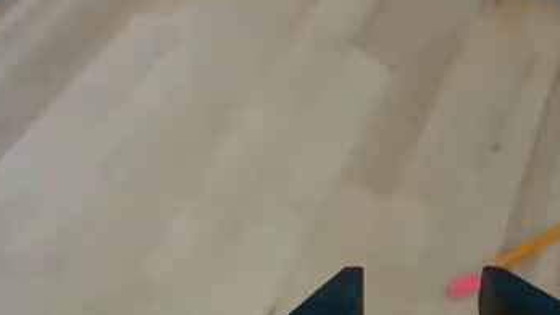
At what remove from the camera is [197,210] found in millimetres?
411

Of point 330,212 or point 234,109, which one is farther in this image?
point 234,109

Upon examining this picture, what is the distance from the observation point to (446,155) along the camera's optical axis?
432mm

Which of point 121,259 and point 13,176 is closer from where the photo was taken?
point 121,259

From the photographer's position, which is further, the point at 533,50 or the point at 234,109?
the point at 533,50

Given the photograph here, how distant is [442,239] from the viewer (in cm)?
39.1

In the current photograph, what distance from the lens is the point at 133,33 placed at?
19.91 inches

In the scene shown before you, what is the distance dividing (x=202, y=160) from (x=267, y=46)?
131mm

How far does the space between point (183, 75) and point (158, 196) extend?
0.118 metres

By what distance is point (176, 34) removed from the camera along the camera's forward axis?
0.504 metres

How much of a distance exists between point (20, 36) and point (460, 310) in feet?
1.428

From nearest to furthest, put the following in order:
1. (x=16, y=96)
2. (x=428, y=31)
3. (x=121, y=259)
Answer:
(x=121, y=259) < (x=16, y=96) < (x=428, y=31)

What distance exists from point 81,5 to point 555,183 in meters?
0.453

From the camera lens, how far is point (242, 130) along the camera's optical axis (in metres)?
0.449

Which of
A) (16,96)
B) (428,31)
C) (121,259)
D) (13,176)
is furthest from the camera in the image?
(428,31)

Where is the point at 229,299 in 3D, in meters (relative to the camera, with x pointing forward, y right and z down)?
(0.373, -0.034, 0.101)

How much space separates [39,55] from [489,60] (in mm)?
402

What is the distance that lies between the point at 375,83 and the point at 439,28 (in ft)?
0.327

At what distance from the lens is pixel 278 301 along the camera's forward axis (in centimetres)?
37.1

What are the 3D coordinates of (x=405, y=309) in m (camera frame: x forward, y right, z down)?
(0.364, 0.091, 0.110)

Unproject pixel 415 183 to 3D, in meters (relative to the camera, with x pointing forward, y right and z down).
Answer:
(0.418, 0.111, 0.021)

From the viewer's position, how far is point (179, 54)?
1.614 feet

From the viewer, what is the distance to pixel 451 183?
417 mm
